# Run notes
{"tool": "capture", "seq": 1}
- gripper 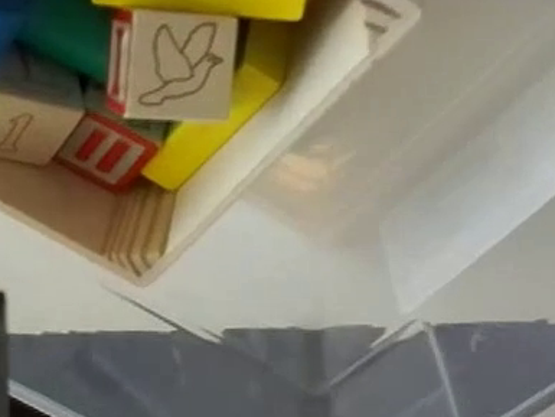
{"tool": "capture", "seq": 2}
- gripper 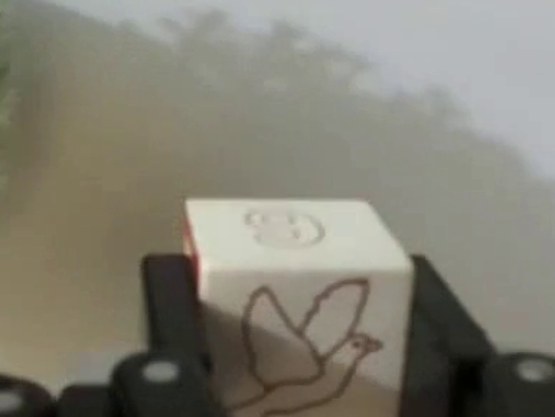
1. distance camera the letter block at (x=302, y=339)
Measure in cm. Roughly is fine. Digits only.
16
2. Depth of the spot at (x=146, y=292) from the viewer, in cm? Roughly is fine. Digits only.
15
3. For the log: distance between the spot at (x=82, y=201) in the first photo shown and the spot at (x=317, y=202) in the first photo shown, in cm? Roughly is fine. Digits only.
10
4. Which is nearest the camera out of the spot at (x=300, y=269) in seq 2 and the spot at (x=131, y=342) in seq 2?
spot at (x=300, y=269) in seq 2
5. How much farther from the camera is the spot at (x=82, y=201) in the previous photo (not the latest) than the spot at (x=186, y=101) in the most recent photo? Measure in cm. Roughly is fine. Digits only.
5
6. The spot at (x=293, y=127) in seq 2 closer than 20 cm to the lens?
no
